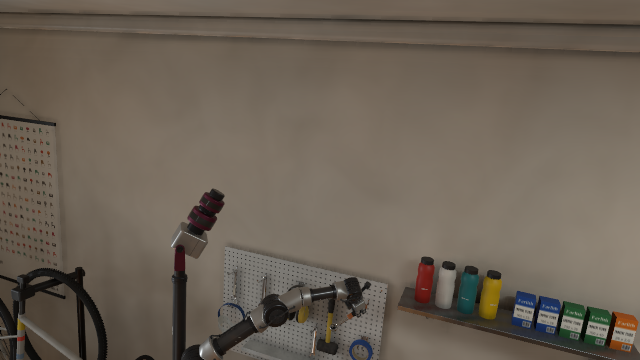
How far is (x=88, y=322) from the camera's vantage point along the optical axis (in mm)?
2823

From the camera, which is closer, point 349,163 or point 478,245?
point 478,245

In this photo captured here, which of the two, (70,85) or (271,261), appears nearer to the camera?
(271,261)

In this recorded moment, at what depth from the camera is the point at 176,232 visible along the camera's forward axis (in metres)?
1.603

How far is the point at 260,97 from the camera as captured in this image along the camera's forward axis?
2075 millimetres

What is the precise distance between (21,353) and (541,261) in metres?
2.674

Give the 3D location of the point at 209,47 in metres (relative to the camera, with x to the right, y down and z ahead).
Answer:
(-0.561, -0.673, 2.129)

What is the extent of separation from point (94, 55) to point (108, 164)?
631 mm

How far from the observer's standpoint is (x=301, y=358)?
2.202 metres

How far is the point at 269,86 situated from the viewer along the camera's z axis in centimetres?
204.8

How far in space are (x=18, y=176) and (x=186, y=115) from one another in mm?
1457

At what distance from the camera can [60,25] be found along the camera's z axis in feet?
7.809

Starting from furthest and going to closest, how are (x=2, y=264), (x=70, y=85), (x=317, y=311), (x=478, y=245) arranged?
(x=2, y=264), (x=70, y=85), (x=317, y=311), (x=478, y=245)

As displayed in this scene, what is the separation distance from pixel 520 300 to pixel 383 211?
66.6 centimetres

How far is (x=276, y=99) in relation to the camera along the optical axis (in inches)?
80.57

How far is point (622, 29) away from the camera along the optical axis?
146.4 centimetres

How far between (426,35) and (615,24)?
64.9 cm

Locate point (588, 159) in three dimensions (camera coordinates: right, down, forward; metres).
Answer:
(1.037, -0.079, 1.620)

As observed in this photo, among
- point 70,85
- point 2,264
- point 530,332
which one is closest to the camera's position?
point 530,332

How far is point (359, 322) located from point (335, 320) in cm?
12.6

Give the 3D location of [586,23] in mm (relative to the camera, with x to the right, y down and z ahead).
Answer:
(962, -565, 1513)

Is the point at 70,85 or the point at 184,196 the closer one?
the point at 184,196

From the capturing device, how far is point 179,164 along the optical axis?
2324 millimetres
